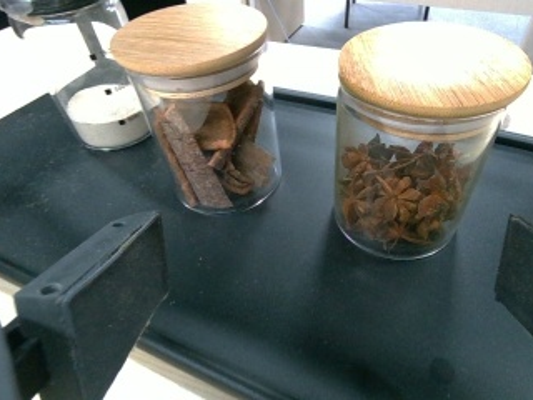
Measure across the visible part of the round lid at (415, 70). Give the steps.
Real span: about 6.5 cm
Edge pixels: (340, 70), (530, 70)
Apparent span = 530 - 340 = 190 px
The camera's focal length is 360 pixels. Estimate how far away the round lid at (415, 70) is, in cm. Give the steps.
Distance from the camera = focal length * real span / apparent span = 360 * 6.5 / 190 = 12.3 cm
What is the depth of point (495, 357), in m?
0.14
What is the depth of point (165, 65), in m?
0.14
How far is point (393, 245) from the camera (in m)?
0.17
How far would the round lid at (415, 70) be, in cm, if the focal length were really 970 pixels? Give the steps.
Distance from the camera = focal length * real span / apparent span = 970 * 6.5 / 190 = 33.2 cm
